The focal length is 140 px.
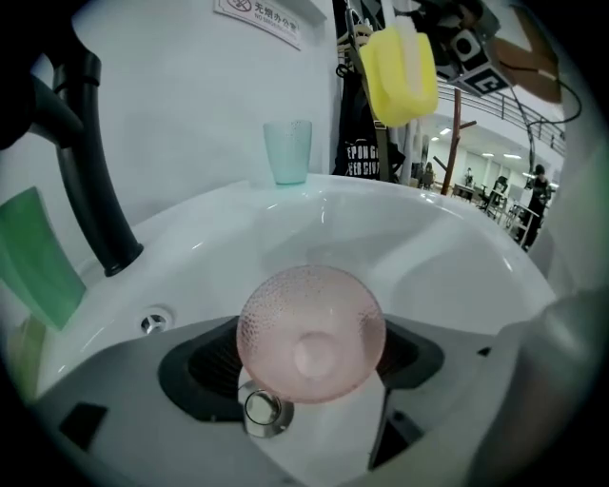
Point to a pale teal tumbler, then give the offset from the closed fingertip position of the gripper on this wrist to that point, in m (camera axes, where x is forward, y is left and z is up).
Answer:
[287, 151], offset (0.077, 0.034, 0.187)

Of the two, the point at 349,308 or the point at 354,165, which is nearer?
the point at 349,308

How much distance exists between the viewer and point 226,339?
2.82 inches

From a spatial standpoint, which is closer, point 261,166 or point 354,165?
point 261,166

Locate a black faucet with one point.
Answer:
(90, 171)

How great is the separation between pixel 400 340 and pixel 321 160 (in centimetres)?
47.8

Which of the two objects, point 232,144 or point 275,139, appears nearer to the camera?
point 275,139

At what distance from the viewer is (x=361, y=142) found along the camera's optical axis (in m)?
0.35

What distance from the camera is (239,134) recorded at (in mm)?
205

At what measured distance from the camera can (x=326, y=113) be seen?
353mm

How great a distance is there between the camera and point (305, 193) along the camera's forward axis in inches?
7.48

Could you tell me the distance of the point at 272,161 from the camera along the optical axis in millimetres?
200

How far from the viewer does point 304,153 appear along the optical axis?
197mm

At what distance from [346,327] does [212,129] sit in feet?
0.99

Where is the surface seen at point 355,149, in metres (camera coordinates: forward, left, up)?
(0.364, -0.146, 0.276)

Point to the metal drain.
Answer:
(259,409)

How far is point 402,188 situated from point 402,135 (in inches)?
37.86

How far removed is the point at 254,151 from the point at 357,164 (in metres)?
0.30

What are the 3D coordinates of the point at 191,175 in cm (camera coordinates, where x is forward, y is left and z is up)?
(16.8, 17.0, 10.2)

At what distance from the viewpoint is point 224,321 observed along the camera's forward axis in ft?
0.27

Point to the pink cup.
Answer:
(311, 333)
